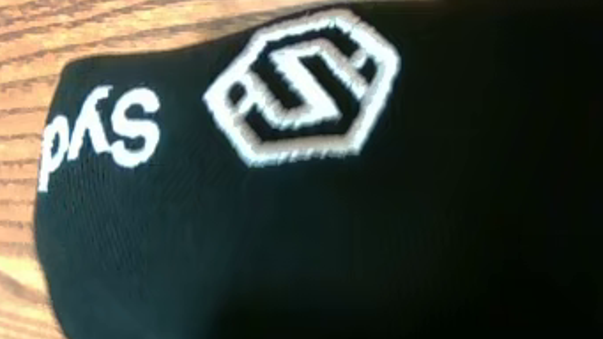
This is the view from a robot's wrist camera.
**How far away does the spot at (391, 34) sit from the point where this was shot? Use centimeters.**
Around 10.6 centimetres.

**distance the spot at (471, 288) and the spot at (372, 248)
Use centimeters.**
Around 1.9 centimetres.

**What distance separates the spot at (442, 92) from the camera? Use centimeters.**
Around 10.5 centimetres.

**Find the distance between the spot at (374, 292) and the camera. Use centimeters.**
Around 10.0 centimetres.

